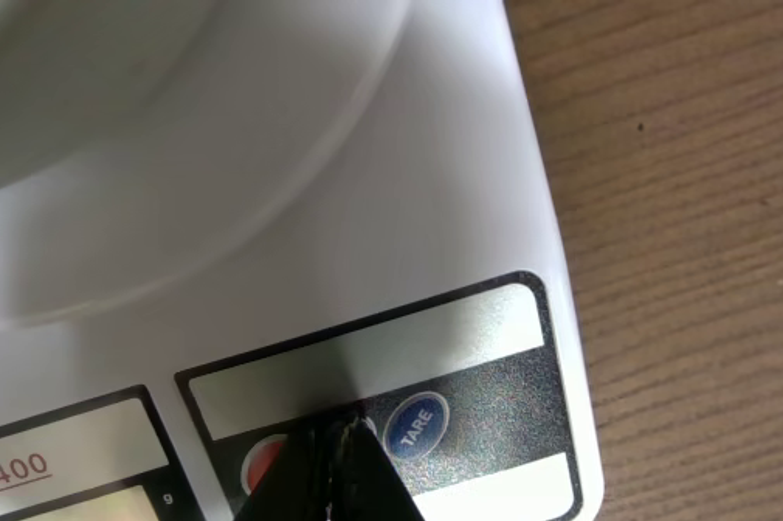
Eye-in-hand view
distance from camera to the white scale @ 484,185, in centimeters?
It's roughly 8.7cm from the lens.
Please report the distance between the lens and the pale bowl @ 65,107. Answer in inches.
I'd say 3.1in.
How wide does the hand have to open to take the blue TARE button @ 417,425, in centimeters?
Looks like 1.1cm.
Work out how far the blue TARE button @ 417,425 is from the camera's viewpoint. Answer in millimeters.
I'd estimate 95mm.
